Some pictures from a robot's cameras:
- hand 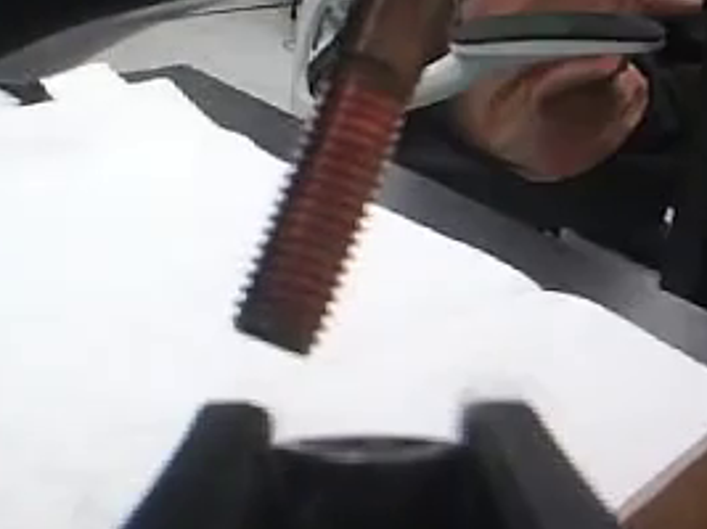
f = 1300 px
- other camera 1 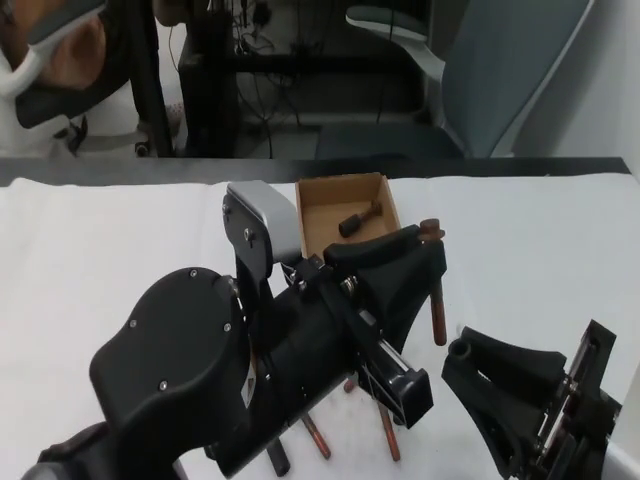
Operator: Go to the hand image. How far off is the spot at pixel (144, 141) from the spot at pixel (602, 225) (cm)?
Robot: 101.9cm
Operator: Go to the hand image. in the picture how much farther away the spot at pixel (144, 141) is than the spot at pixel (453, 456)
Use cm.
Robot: 69.7cm
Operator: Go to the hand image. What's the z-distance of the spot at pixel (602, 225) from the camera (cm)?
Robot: 171.1cm
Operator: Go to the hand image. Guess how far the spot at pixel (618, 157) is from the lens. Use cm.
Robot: 167.7cm
